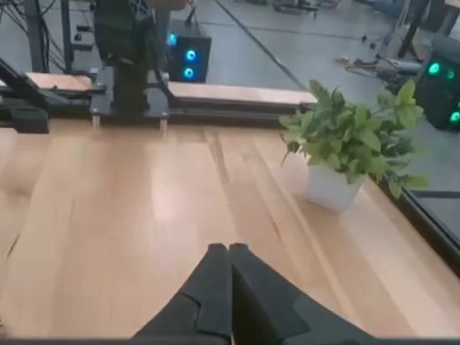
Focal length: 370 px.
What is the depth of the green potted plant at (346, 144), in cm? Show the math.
True size ≈ 13.9 cm
Endpoints: (288, 148), (412, 140)
Size in pixels = √((412 - 288)² + (148 - 140)²) = 124 px
Distance = focal length × true size / size in pixels = 370 × 13.9 / 124 = 41.5 cm
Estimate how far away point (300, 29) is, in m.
5.153
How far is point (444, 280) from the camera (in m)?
0.407
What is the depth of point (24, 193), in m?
0.437
